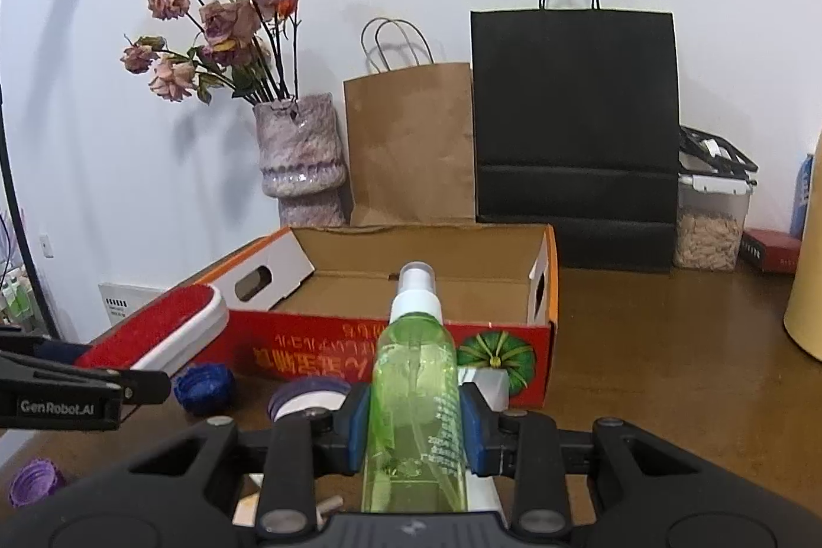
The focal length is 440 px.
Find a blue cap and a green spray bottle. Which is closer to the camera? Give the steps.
Blue cap: at (203, 383), depth: about 33.1 cm
Green spray bottle: at (417, 393), depth: about 12.4 cm
Comparison: 12.4 < 33.1
Closer to the camera: green spray bottle
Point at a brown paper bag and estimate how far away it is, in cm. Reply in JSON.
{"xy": [410, 145], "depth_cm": 58.9}
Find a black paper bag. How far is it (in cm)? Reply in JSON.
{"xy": [578, 117], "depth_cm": 46.4}
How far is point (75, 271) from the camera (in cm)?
116.4
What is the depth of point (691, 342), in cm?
35.0
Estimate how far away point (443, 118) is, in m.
0.562
